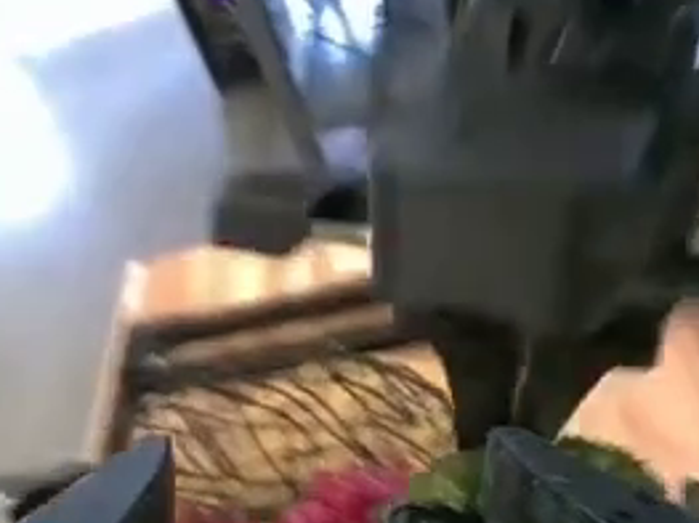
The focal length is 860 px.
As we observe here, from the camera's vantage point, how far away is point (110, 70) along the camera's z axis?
10.593ft

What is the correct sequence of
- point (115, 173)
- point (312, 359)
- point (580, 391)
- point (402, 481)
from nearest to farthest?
1. point (580, 391)
2. point (402, 481)
3. point (312, 359)
4. point (115, 173)

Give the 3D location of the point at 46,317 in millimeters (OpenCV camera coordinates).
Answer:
(-832, 152, 2279)

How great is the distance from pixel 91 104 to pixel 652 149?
312.7 cm

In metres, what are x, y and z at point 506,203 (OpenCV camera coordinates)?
(0.030, -0.011, 0.172)

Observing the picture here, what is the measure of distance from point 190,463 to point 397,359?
18.9cm

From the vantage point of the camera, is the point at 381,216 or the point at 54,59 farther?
the point at 54,59

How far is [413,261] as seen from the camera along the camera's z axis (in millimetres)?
189

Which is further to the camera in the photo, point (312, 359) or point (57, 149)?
point (57, 149)

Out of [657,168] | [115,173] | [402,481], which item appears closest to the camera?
[657,168]

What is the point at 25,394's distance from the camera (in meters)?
2.08

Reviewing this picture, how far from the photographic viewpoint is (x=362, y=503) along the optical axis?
0.57m

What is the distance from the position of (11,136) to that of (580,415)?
287.0 centimetres

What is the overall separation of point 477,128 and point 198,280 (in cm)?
71.6

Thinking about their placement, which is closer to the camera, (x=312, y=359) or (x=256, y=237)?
(x=256, y=237)

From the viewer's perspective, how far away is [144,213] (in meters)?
2.50

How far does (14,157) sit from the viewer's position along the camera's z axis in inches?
117.16

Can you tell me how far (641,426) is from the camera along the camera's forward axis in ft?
2.06

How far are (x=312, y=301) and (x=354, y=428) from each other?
0.17 meters

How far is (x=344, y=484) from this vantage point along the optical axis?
0.58 metres

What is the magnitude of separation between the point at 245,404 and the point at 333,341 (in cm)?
9.3

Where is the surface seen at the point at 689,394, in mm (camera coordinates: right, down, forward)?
(240, 96, 639)

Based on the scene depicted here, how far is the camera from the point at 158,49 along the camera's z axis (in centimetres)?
323.4
